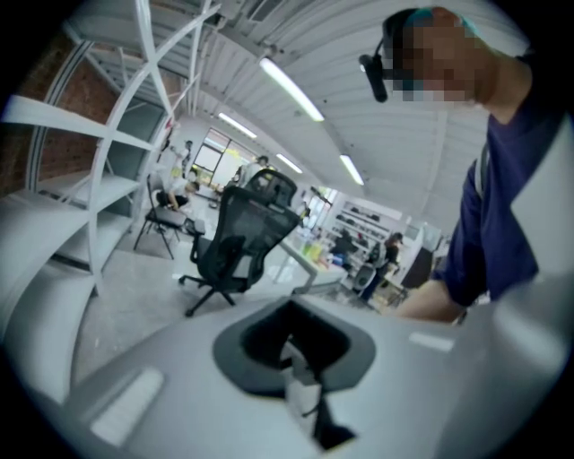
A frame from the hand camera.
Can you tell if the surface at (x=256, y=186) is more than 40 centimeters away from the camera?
yes

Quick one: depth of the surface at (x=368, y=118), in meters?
1.553 meters.

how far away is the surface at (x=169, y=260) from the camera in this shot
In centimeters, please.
Maybe 111.3 centimeters.

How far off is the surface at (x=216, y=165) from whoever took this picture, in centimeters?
426.1 centimeters, roughly.

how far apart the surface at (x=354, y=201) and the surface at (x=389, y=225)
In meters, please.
Approximately 1.347 meters.

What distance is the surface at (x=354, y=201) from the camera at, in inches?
Approximately 163.9 inches.

